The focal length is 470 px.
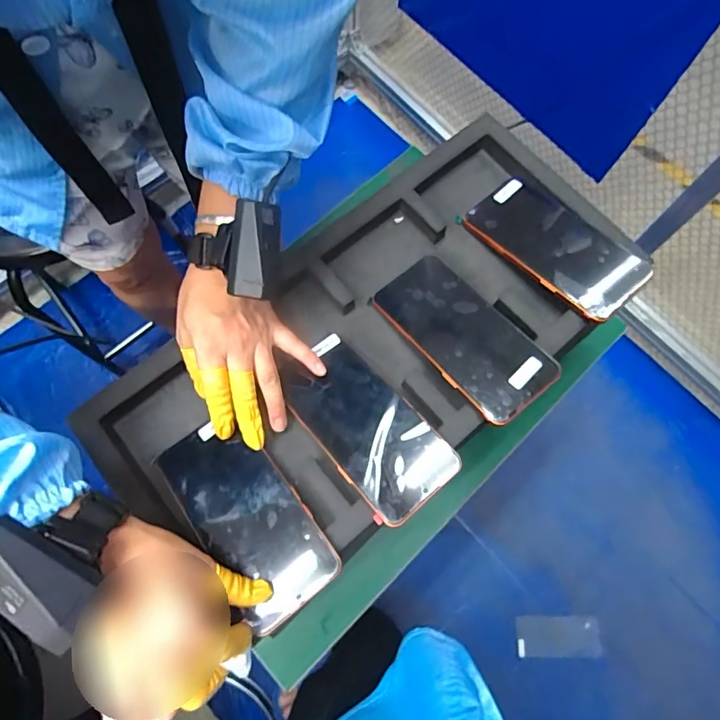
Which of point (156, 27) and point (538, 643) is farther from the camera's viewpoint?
point (538, 643)

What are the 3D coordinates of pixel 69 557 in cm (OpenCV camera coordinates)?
(-15.1, 10.2, 24.3)

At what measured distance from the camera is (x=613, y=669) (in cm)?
92.9

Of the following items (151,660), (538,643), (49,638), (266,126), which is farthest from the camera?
(538,643)

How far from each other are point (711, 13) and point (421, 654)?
2.747ft

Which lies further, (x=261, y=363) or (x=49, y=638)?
(x=261, y=363)

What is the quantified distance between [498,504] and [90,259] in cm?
88.1

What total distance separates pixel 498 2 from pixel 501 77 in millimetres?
118

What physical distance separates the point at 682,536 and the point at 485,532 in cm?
40.2

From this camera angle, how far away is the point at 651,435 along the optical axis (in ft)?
3.352

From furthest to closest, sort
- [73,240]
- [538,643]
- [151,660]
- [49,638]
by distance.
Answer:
[538,643], [73,240], [151,660], [49,638]

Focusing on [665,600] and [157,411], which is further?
[665,600]

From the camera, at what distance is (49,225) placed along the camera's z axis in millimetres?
529

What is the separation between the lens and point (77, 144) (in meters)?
0.410

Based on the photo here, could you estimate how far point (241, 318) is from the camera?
0.370 meters

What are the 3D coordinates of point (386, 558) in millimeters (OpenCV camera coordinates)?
(30, 227, 535)

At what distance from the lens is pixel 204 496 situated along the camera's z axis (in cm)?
36.6

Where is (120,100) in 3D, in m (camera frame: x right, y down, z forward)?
(-0.215, -0.233, 0.419)

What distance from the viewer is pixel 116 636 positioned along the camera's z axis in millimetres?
255

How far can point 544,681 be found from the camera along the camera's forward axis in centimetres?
91.9

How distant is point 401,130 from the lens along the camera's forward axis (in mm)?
1281

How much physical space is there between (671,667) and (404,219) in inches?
41.61
